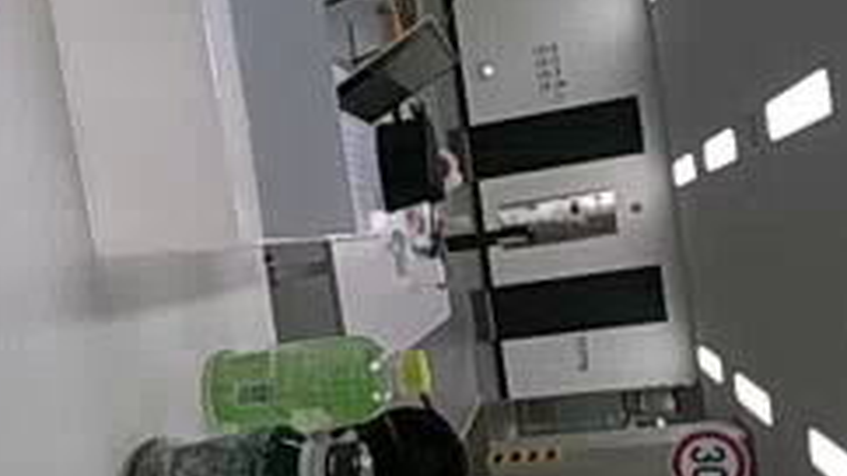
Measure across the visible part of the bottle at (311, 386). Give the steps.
Real size ≈ 15.9 cm
Edges: (203, 400), (429, 371)
Size in the image = √((429 - 203)² + (400 - 371)²) = 228 px
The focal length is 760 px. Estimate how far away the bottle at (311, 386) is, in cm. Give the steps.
Distance = focal length · real size / size in the image = 760 · 15.9 / 228 = 53.0 cm
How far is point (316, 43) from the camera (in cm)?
65.2
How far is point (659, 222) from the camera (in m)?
7.373
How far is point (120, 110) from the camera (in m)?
0.414
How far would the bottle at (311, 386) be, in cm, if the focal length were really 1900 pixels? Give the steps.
Distance = focal length · real size / size in the image = 1900 · 15.9 / 228 = 132.5 cm
